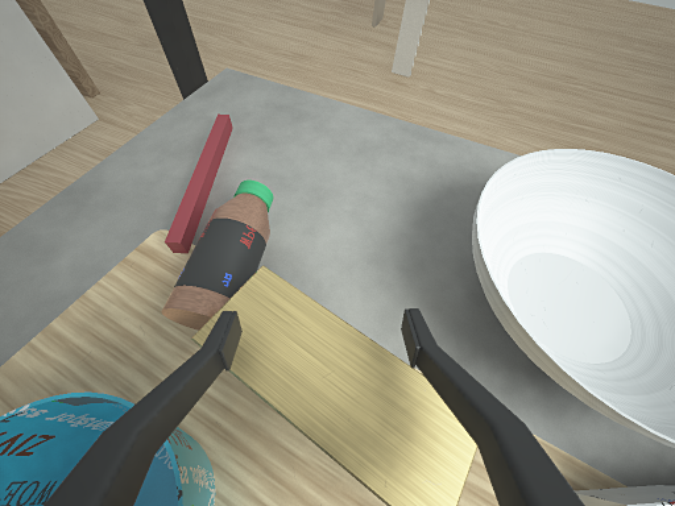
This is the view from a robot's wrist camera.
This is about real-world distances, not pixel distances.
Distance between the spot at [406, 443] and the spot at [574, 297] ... 21cm
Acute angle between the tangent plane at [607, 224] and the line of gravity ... 46 deg
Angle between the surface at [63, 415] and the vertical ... 8 deg
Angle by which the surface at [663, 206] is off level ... 62 deg
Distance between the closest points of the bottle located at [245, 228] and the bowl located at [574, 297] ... 15cm
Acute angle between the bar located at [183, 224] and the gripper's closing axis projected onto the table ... 88 deg
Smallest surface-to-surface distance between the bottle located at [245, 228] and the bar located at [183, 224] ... 2cm
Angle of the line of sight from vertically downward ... 32 deg
